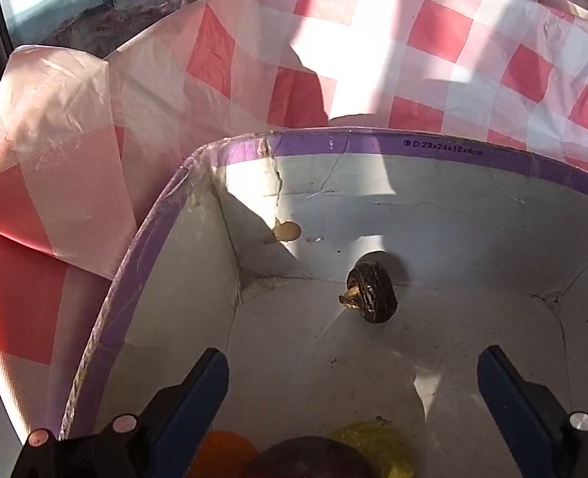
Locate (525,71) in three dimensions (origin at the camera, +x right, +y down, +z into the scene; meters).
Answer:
(0.240, -0.189, 0.282)

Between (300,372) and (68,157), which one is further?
(300,372)

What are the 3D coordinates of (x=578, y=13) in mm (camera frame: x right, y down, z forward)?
(525, -470, 398)

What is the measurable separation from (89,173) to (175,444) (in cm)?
9.5

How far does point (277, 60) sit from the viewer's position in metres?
0.285

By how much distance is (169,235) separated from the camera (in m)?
0.145

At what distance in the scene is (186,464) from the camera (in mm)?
75

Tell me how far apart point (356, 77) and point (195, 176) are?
0.215m

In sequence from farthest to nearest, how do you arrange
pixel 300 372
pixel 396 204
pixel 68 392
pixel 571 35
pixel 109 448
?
pixel 571 35 → pixel 300 372 → pixel 396 204 → pixel 68 392 → pixel 109 448

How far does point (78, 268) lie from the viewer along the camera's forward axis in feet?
0.369

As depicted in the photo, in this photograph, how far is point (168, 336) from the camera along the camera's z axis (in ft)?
0.489

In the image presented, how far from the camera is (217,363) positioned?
103 mm

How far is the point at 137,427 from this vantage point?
7.1cm

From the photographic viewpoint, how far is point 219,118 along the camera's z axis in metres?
0.229

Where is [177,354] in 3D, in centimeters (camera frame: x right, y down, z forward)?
(-5.9, 5.5, 15.7)

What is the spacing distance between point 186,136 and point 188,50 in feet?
0.182

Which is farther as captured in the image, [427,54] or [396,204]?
[427,54]

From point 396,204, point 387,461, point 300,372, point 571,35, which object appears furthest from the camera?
point 571,35

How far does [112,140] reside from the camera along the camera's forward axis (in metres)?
0.121

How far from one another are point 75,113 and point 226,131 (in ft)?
0.464

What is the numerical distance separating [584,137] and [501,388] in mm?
424

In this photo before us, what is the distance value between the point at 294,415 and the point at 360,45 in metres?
0.312

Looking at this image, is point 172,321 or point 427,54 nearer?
point 172,321
